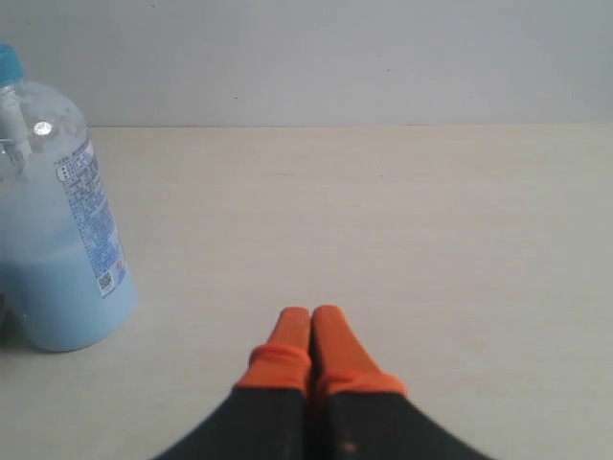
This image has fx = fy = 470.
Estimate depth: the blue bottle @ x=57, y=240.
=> Somewhere near 31.2 centimetres.
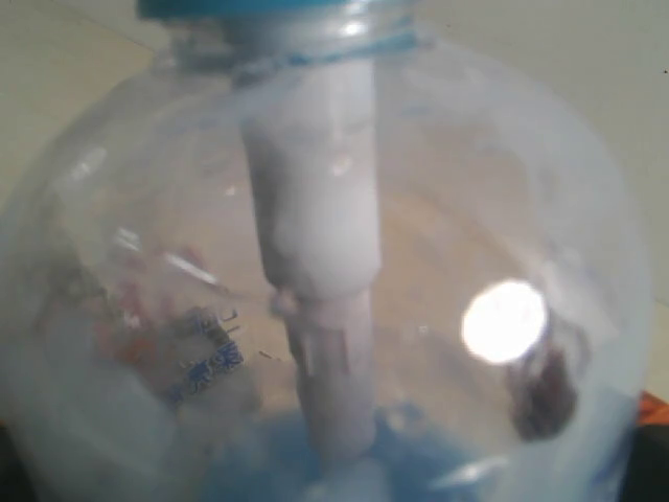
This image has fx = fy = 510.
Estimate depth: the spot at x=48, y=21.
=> Somewhere near 62.3 centimetres.
